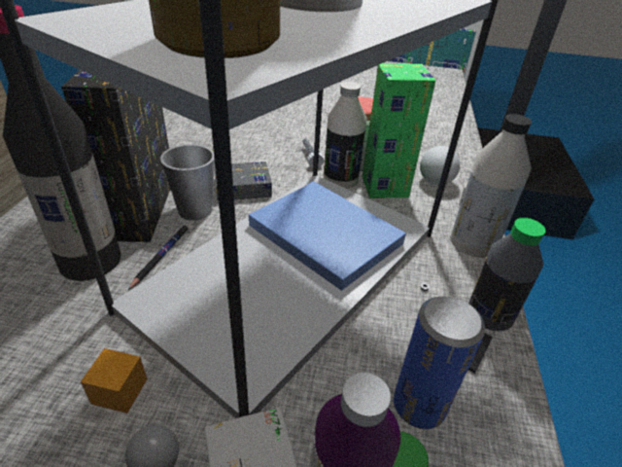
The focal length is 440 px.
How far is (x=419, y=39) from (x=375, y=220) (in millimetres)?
292

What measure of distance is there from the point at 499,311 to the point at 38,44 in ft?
1.64

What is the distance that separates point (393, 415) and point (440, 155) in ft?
1.68

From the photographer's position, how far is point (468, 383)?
46.4 centimetres

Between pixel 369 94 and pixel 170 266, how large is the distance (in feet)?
2.38

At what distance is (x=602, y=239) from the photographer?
2021 millimetres

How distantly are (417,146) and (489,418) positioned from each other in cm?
39.6

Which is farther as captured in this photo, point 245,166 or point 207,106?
point 245,166

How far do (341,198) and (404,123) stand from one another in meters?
0.14

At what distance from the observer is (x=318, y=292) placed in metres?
0.53

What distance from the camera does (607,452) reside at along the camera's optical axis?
4.086 feet

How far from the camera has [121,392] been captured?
402 mm

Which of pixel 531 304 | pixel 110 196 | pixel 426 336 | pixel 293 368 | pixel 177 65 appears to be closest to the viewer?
pixel 177 65

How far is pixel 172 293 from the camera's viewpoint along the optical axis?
52.0 cm

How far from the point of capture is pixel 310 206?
637 millimetres

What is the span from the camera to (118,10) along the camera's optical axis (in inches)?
13.83

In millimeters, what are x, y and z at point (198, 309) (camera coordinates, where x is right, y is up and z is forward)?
(-128, -87, 503)

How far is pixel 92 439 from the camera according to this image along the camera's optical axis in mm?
399

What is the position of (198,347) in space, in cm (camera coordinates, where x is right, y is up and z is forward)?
(-11.8, -12.0, 46.3)

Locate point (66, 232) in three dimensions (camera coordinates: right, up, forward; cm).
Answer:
(-27.8, 0.2, 50.2)

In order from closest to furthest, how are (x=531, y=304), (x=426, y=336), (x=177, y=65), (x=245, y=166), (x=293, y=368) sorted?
1. (x=177, y=65)
2. (x=426, y=336)
3. (x=293, y=368)
4. (x=245, y=166)
5. (x=531, y=304)

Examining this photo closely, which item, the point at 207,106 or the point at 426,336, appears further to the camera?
the point at 426,336
